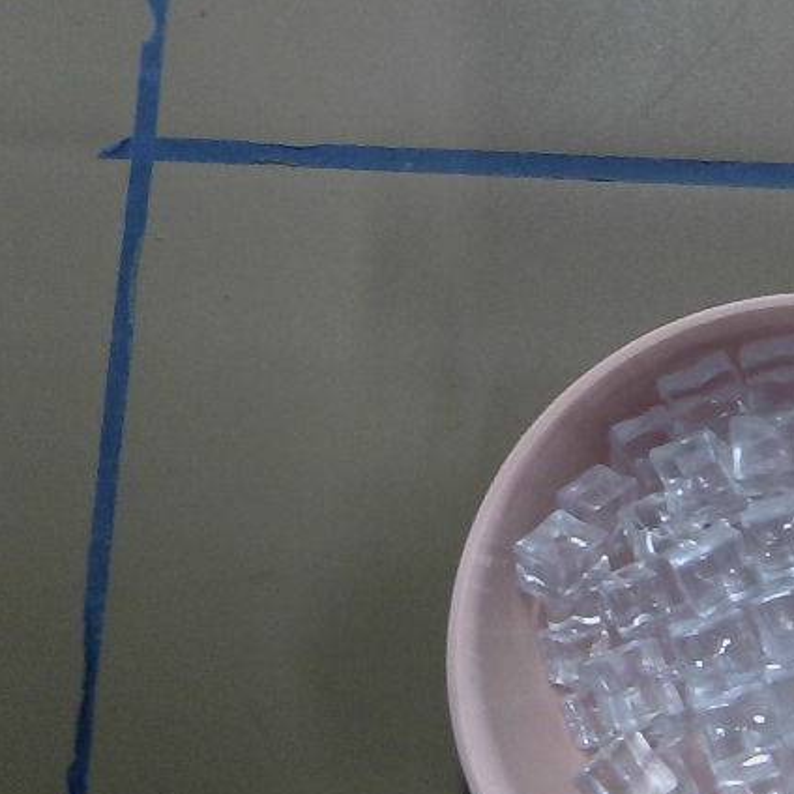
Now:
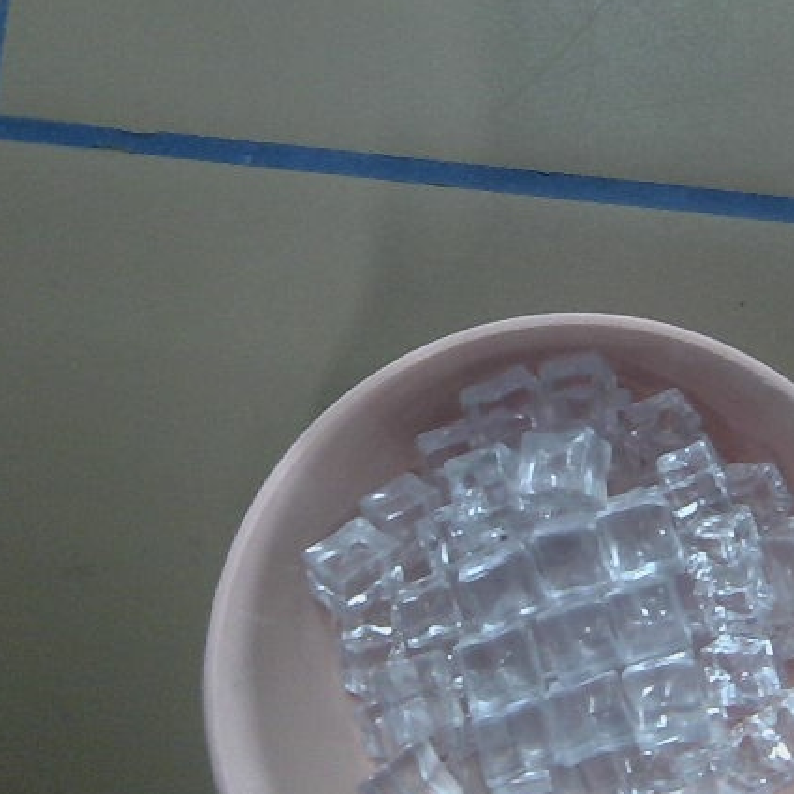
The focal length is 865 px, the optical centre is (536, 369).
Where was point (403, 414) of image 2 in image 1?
[608, 405]
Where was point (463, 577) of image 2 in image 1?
[676, 565]
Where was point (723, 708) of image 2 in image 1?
out of view
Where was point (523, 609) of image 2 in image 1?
[734, 594]
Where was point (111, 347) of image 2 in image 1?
[284, 357]
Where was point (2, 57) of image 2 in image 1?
[163, 80]
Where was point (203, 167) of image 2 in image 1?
[365, 176]
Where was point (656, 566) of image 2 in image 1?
out of view
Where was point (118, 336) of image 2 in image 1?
[291, 345]
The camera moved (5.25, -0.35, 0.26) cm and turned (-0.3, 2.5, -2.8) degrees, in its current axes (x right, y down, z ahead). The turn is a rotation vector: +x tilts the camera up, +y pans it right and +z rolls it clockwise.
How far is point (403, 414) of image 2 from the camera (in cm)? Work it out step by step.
Same point in image 1: (608, 405)
Lens distortion: small
Corrected for the turn = (608, 405) rotated by (0.3, -2.5, 2.8) degrees = (568, 403)
Shift in x = 568 - 403 = 165 px
Pixels from centre = 568 - 536 = 32 px
Depth = (focal length · move right - pixels from centre · move ahead) / shift = (865 · 5.25 - 32 · 0.26) / 165 = (4541.25 - 8.32) / 165 = 4532.93 / 165 = 27.5 cm
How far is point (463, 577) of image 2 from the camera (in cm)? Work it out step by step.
Same point in image 1: (676, 565)
Lens distortion: small
Corrected for the turn = (676, 565) rotated by (0.3, -2.5, 2.8) degrees = (628, 565)
Shift in x = 628 - 463 = 165 px
Pixels from centre = 628 - 536 = 92 px
Depth = (focal length · move right - pixels from centre · move ahead) / shift = (865 · 5.25 - 92 · 0.26) / 165 = (4541.25 - 23.92) / 165 = 4517.33 / 165 = 27.4 cm
